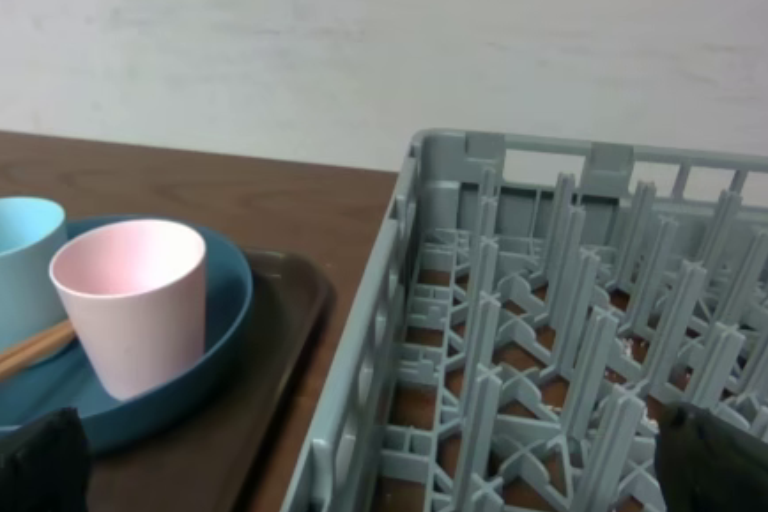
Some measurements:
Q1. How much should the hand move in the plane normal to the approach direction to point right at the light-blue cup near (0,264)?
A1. Left by 7.3 inches / down by 2.3 inches

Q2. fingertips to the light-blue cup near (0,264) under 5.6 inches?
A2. No

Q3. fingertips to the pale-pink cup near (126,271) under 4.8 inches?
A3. No

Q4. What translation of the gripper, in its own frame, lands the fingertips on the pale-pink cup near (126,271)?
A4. Left by 5.2 inches / down by 3.0 inches / forward by 8.5 inches

